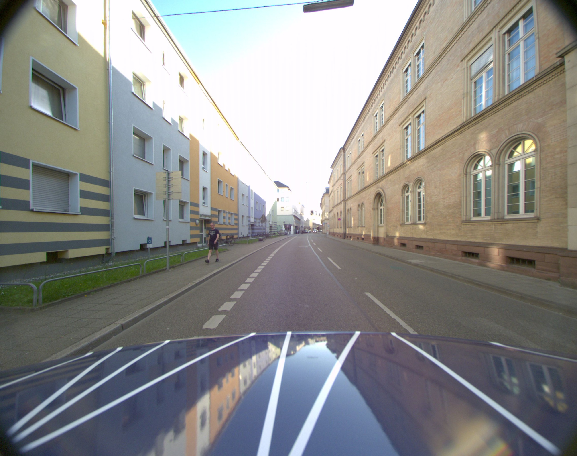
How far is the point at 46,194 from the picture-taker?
19.8 ft

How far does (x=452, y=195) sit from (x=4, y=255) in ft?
50.3

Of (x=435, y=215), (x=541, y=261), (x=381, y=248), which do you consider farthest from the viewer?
(x=381, y=248)

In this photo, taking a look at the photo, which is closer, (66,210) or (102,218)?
(66,210)

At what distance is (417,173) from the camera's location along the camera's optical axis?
1213cm

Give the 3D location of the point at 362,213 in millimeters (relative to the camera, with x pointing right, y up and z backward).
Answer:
(8313, 1958, -23280)

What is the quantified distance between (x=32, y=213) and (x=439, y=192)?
15505 mm

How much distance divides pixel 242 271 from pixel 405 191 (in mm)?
12115

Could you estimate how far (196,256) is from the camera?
33.8ft

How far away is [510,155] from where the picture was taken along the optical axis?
7.01m

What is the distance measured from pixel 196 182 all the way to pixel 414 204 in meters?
14.6

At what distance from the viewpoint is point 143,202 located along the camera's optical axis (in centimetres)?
1008

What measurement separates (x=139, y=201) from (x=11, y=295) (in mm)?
6615

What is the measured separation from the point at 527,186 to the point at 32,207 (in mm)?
15093

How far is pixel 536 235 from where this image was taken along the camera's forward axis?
603 centimetres

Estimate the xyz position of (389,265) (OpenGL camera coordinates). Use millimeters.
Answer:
(4765, -1661, -9673)

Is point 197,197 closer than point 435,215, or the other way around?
point 435,215

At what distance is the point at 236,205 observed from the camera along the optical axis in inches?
917

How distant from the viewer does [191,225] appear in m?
13.8

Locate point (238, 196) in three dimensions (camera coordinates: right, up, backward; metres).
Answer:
(-6.10, 3.96, -24.11)

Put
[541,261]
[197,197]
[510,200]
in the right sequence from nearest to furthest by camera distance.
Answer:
[541,261] < [510,200] < [197,197]

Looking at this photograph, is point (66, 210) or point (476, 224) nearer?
point (66, 210)

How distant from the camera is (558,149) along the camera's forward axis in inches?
217
